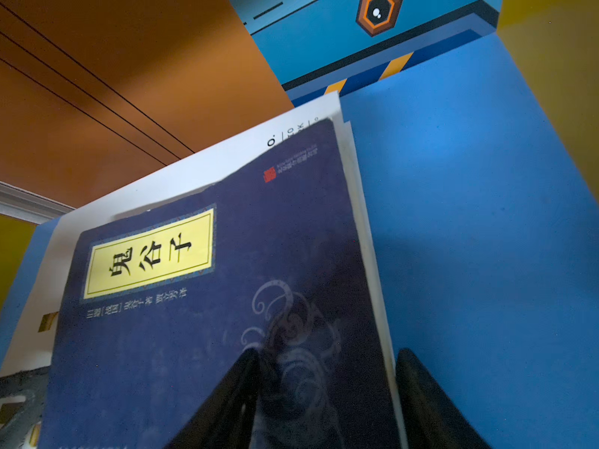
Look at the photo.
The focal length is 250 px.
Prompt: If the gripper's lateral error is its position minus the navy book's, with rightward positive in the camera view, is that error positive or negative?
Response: Positive

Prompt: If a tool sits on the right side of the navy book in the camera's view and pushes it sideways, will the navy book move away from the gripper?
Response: Yes

